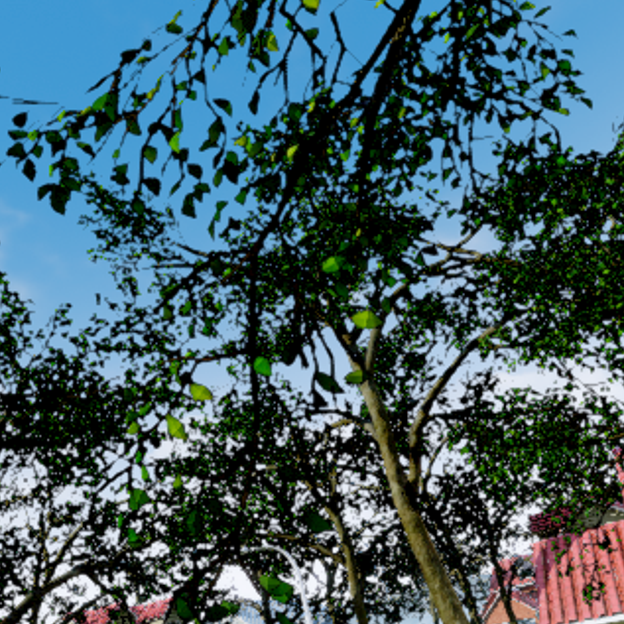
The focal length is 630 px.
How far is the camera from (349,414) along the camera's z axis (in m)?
35.1

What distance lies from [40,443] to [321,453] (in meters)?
28.0

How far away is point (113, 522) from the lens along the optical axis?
1655 inches

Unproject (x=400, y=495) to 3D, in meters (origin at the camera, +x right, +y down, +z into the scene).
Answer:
(3.70, 8.28, 29.57)

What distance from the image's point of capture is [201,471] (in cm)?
3781

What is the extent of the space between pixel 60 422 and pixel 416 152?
907 cm

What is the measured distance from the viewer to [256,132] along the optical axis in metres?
26.1

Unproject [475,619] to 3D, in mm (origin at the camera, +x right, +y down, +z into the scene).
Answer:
(11056, 21787, 47237)

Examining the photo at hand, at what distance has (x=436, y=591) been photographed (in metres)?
27.7

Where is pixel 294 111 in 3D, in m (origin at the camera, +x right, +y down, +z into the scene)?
(-0.11, -0.96, 3.01)

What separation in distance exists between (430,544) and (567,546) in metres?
6.93

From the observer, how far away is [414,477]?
2981 cm

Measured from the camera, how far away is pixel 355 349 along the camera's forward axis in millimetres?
34510

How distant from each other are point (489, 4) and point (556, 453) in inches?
428

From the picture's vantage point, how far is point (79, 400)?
41.5 ft

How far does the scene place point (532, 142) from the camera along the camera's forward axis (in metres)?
5.39
